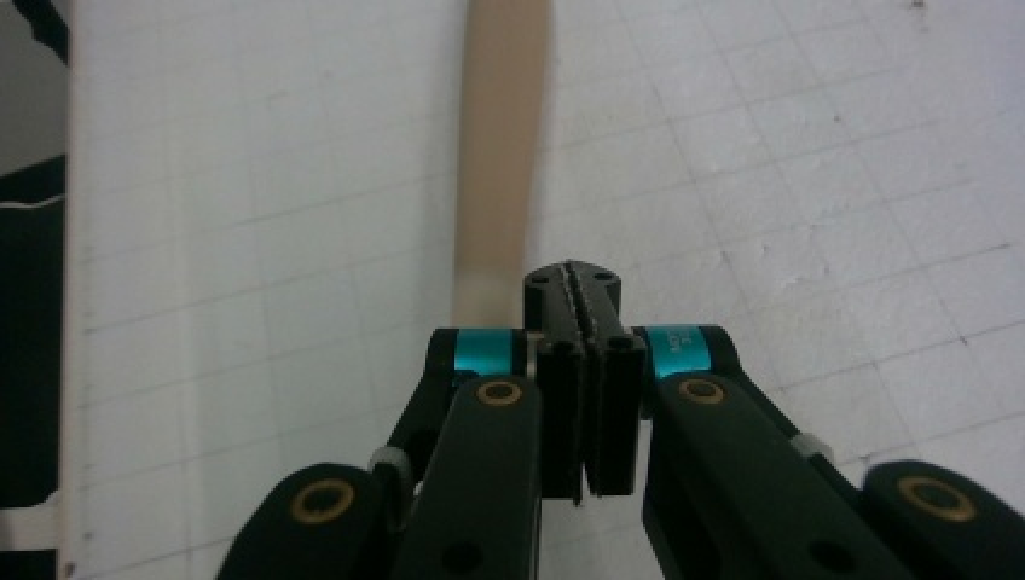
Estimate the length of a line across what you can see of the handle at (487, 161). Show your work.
Real span ~ 2.1 cm
Endpoints: (460, 160), (534, 164)
Span in the image = sqrt((534 - 460)**2 + (164 - 160)**2) = 74 px
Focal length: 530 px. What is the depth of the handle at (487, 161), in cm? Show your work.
Depth = focal length * real span / span in the image = 530 * 2.1 / 74 = 15.0 cm
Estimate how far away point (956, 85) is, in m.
0.152
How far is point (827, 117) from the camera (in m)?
0.149
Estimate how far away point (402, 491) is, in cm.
6.5
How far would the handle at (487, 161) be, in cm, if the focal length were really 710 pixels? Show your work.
Depth = focal length * real span / span in the image = 710 * 2.1 / 74 = 20.1 cm
